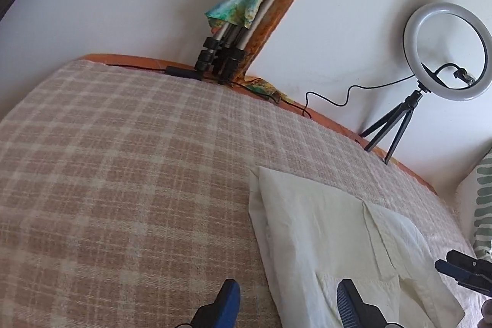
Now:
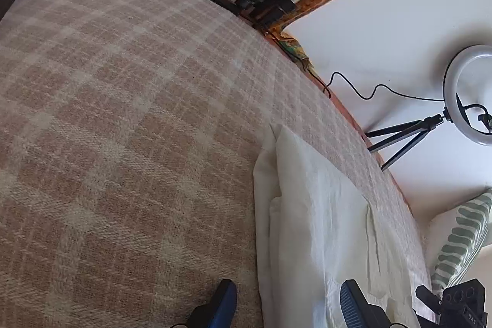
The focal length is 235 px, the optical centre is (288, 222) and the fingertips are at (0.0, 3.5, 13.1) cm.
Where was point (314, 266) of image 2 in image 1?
[302, 267]
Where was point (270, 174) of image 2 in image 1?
[261, 209]
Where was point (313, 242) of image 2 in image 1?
[297, 252]
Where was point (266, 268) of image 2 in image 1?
[273, 282]
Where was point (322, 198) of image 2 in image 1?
[304, 214]
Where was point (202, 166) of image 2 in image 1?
[207, 220]
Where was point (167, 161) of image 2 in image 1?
[179, 224]
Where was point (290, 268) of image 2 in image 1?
[284, 277]
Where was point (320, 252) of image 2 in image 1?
[309, 258]
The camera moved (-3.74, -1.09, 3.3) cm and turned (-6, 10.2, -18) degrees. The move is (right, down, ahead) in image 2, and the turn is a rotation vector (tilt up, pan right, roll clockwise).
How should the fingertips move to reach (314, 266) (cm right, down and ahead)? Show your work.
Match in image 1: (302, 267)
Lens distortion: small
Corrected for the turn = (302, 267) rotated by (6, -10.2, 18) degrees = (250, 238)
Shift in x = 250 - 314 = -64 px
Pixels from centre = 250 - 288 = -38 px
Depth = (focal length * move right - pixels from centre * move ahead) / shift = (235 * (-3.74) - (-38) * 3.3) / (-64) = (-878.9 - (-125.4)) / (-64) = -753.5 / (-64) = 11.8 cm
Right of the camera = (x - centre x) * depth / focal length = (314 - 288) * 11.8 / 235 = 1.3 cm
Down from the camera = (y - centre y) * depth / focal length = (266 - 222) * 11.8 / 235 = 2.2 cm
Offset = (right, down, depth) - fingertips = (1.3, 2.2, 11.8) - (0.0, 3.5, 13.1) = (1.3, -1.3, -1.3) cm
Would closing now pinch that exact spot? maybe
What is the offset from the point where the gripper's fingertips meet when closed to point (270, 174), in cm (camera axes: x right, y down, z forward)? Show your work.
Match in image 1: (261, 209)
Lens distortion: small
Corrected for the turn = (261, 209) rotated by (6, -10.2, 18) degrees = (227, 169)
Shift in x = 227 - 270 = -43 px
Pixels from centre = 227 - 288 = -61 px
Depth = (focal length * move right - pixels from centre * move ahead) / shift = (235 * (-3.74) - (-61) * 3.3) / (-43) = (-878.9 - (-201.3)) / (-43) = -677.6 / (-43) = 15.8 cm
Right of the camera = (x - centre x) * depth / focal length = (270 - 288) * 15.8 / 235 = -1.2 cm
Down from the camera = (y - centre y) * depth / focal length = (174 - 222) * 15.8 / 235 = -3.2 cm
Offset = (right, down, depth) - fingertips = (-1.2, -3.2, 15.8) - (0.0, 3.5, 13.1) = (-1.2, -6.7, 2.7) cm
Would closing now pinch that exact spot? no
